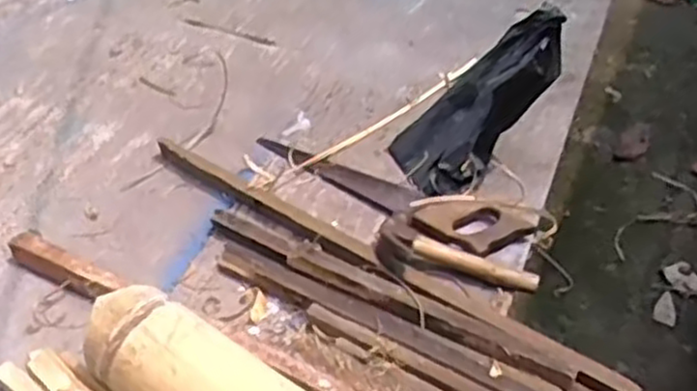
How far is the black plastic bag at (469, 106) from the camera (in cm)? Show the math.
Edges: (403, 173), (566, 17)
True size: about 32.2 cm
Size in pixels = sqrt((566 - 403)^2 + (173 - 17)^2) = 226 px
Focal length: about 760 px
Depth = focal length * true size / size in pixels = 760 * 32.2 / 226 = 108.3 cm
